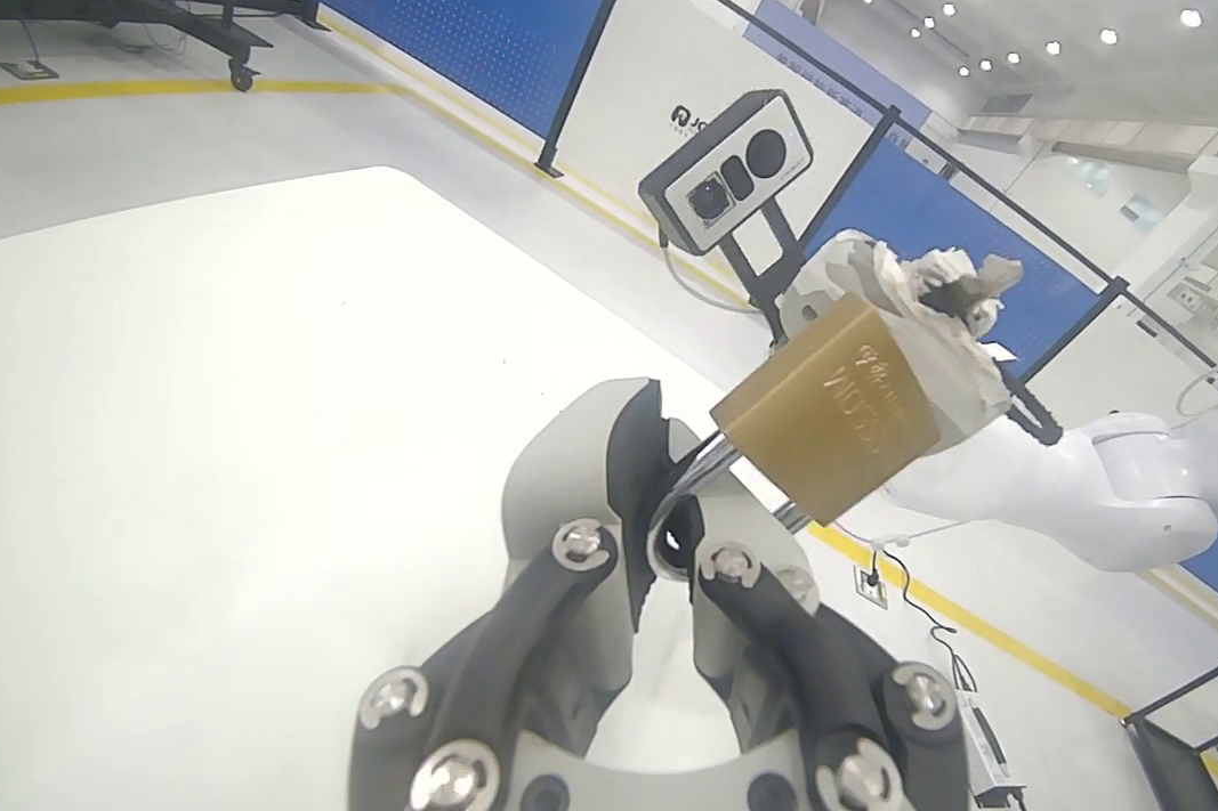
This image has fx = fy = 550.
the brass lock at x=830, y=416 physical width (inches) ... 1.5
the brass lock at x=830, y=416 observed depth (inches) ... 4.6
